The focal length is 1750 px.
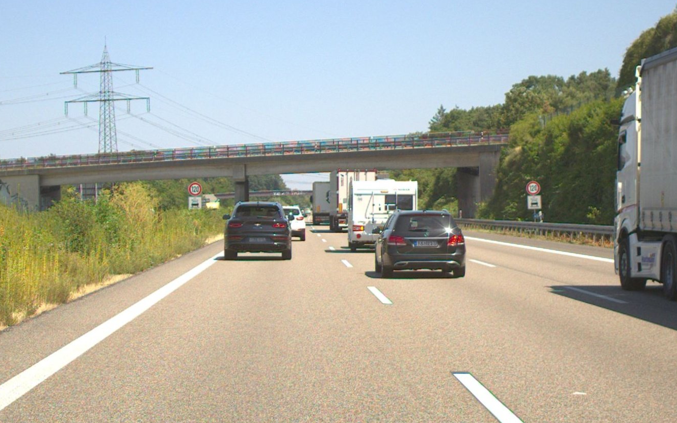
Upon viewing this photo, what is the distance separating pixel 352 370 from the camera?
16.2 m

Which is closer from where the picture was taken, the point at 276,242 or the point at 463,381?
the point at 463,381

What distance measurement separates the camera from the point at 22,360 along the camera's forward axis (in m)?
17.1

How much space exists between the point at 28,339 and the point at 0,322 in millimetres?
1673

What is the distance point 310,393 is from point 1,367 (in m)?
3.65

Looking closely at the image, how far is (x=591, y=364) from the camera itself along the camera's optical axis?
55.6 feet

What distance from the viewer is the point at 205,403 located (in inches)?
525

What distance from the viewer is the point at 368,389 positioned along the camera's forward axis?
14525mm

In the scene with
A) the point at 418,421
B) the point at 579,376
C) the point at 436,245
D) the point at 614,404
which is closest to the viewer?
the point at 418,421

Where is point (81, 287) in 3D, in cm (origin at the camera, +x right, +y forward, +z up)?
(-418, 2829, -122)

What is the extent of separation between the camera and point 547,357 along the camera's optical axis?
1756 centimetres

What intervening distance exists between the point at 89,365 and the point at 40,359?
76 centimetres

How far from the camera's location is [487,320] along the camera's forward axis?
2349 centimetres

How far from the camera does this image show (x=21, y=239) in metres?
28.4

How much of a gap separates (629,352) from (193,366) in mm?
4789

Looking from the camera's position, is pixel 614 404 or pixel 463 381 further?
pixel 463 381

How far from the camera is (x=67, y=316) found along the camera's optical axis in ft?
77.9

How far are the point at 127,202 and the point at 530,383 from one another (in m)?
32.0

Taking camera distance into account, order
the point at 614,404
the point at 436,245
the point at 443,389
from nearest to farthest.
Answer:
the point at 614,404, the point at 443,389, the point at 436,245

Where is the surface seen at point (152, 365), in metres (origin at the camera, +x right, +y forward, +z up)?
(-1.78, 16.64, -1.46)

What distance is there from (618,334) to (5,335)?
7245 millimetres

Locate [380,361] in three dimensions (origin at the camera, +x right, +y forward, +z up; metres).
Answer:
(0.41, 17.17, -1.47)

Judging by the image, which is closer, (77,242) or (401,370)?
(401,370)
